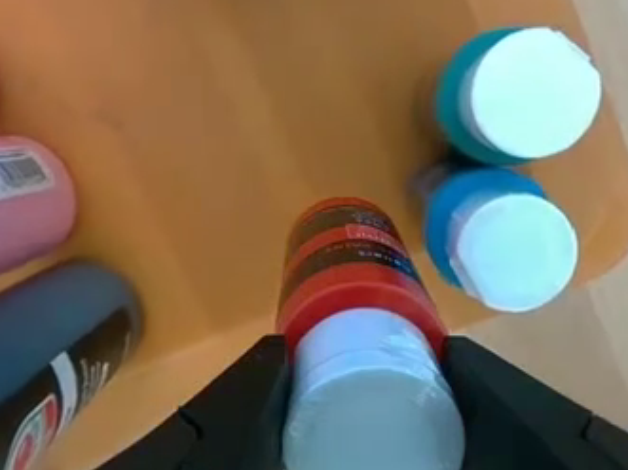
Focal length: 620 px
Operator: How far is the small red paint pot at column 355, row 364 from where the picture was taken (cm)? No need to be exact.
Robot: It's about 9 centimeters away.
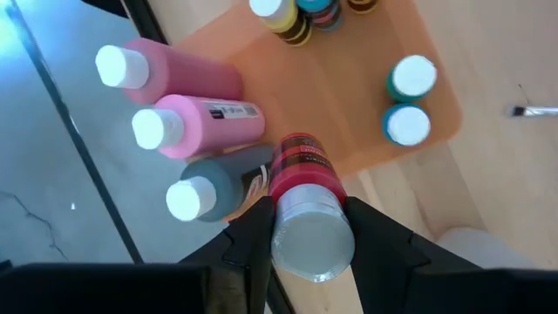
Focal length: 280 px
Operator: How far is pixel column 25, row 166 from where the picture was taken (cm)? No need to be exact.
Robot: It's about 174 centimeters away.
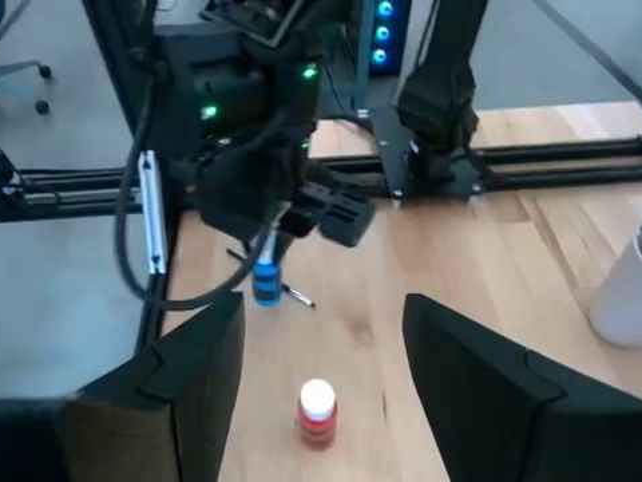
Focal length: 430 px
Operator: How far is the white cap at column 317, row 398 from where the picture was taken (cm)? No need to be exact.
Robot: It's about 34 centimeters away.
